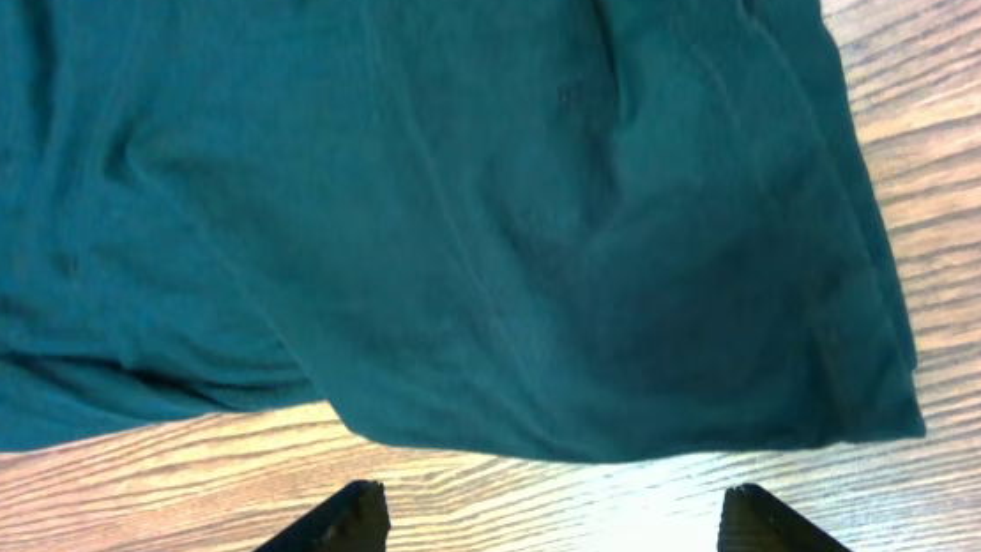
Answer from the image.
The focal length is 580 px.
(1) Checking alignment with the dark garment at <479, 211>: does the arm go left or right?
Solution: Left
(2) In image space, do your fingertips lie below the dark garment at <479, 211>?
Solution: Yes
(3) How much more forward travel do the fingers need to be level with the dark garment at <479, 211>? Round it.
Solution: 12 centimeters
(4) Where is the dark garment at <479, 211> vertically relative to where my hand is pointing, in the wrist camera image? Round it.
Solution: Up: 2 centimeters
